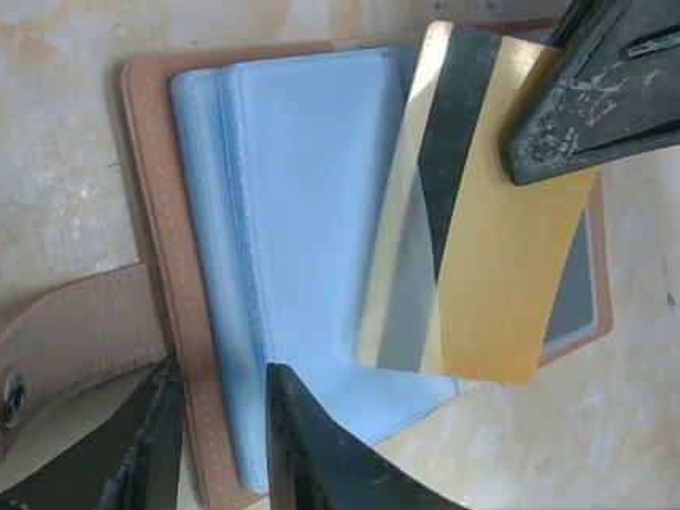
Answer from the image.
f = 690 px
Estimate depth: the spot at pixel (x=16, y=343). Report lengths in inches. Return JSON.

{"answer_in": 4.9}

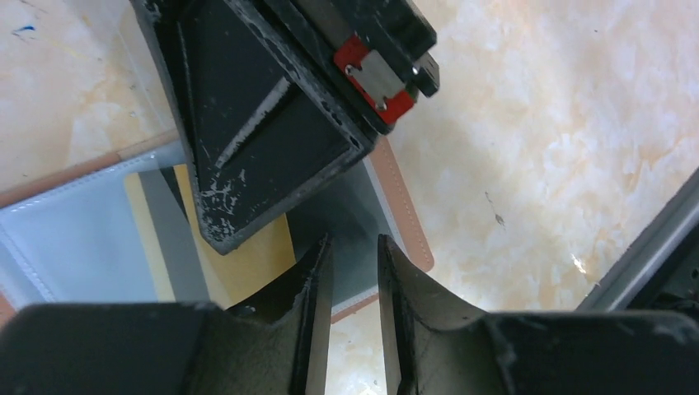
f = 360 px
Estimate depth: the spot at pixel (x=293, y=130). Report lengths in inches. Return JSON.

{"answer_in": 3.8}

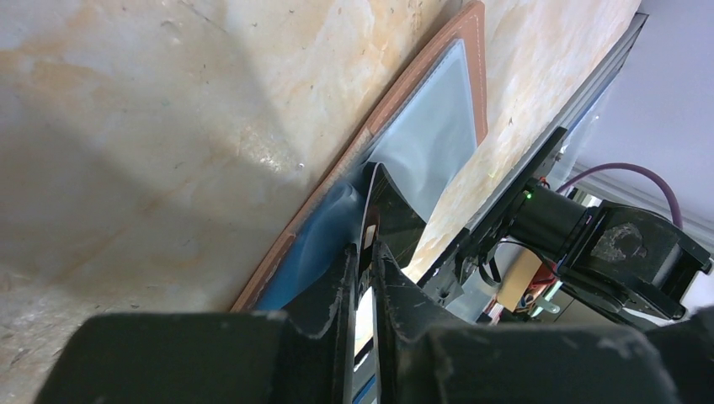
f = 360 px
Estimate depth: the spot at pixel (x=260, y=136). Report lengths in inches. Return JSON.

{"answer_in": 3.6}

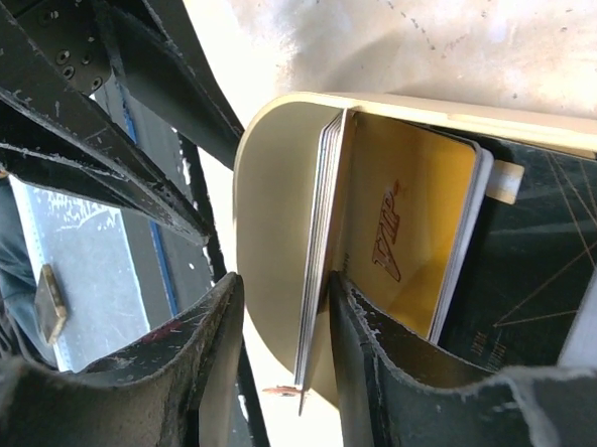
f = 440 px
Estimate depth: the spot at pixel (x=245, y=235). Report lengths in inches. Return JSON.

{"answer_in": 6.6}

